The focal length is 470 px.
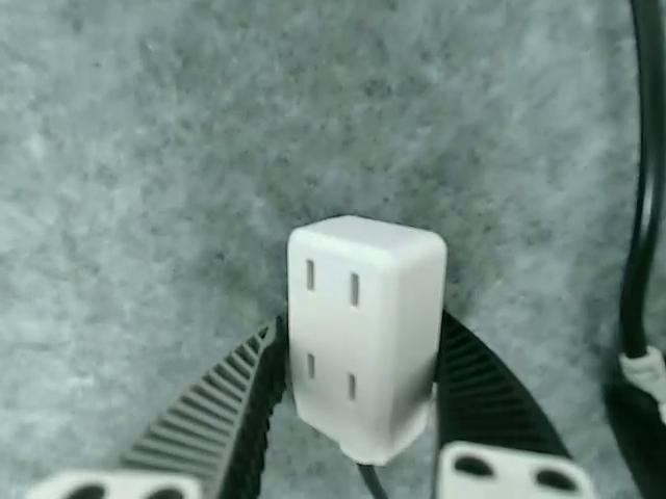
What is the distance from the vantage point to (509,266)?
119mm

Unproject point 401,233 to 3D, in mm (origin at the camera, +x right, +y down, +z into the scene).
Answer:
(14, -4, 97)

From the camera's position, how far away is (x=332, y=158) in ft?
0.36

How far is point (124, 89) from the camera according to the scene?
10.3cm

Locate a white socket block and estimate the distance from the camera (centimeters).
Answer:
(364, 271), 8.8 centimeters

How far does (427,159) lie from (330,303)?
4.2 cm

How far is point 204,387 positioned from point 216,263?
3.1cm

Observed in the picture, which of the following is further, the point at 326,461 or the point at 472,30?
the point at 326,461

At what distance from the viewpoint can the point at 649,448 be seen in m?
0.11

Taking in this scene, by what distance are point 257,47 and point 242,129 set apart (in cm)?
1.8

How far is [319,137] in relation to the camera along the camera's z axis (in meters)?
0.11

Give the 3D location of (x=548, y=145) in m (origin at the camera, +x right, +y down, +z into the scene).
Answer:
(0.052, -0.025, 0.113)

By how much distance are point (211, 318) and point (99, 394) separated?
0.04 meters

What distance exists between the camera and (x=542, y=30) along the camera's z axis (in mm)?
106

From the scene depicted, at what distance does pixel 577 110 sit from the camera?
0.11 metres

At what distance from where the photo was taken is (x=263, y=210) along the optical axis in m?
0.11

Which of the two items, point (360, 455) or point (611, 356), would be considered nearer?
point (360, 455)
